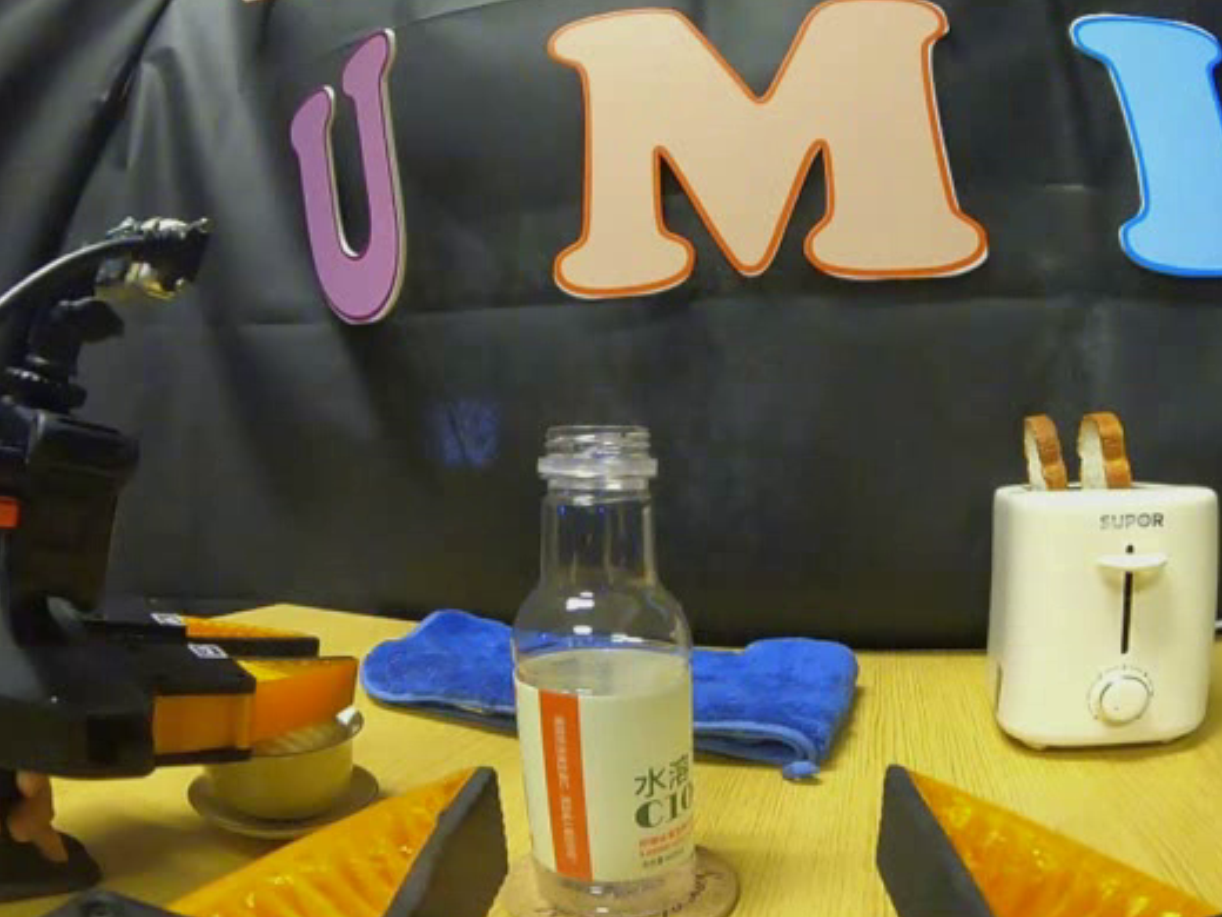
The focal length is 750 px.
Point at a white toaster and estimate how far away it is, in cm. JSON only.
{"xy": [1098, 549], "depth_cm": 36.4}
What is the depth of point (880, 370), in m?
0.60
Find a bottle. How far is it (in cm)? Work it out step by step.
Location: (598, 636)
Edges: (516, 676), (690, 669)
Apparent size = √((690 - 516)² + (676 - 669)²) = 174 px
Real size ≈ 5.8 cm
Depth = focal length · real size / apparent size = 750 · 5.8 / 174 = 25.0 cm
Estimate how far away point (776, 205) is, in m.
0.60
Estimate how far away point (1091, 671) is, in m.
0.37
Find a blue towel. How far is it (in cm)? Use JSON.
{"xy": [774, 690], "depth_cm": 45.6}
